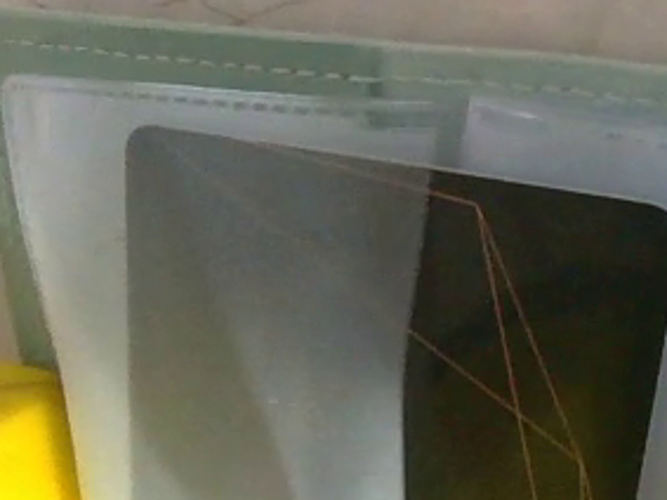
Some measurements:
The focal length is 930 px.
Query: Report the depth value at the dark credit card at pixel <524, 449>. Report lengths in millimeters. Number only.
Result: 89
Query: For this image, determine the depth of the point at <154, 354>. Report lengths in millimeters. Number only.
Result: 116
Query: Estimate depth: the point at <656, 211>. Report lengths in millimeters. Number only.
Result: 79
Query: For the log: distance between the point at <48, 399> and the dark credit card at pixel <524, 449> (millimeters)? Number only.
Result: 65
